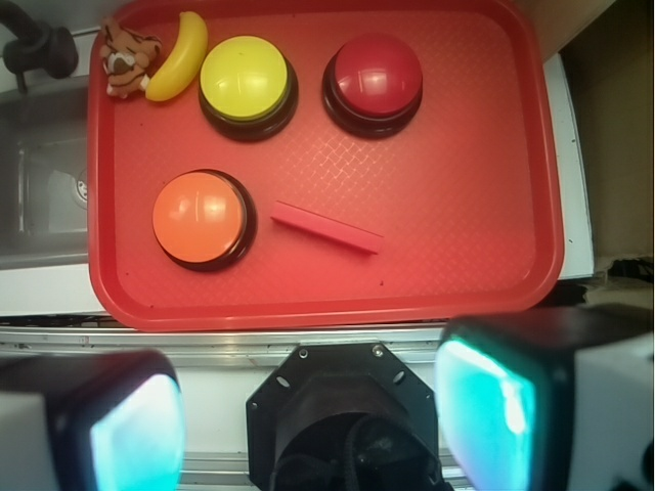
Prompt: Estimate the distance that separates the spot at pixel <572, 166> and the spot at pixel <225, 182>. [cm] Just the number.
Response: 31.6

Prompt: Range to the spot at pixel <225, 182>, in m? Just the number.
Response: 0.261

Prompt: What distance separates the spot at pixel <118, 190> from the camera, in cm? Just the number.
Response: 29.4

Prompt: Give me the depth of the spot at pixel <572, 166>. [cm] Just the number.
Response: 30.0

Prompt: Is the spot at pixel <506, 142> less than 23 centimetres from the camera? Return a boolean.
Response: false

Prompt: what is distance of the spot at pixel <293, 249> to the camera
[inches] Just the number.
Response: 11.5

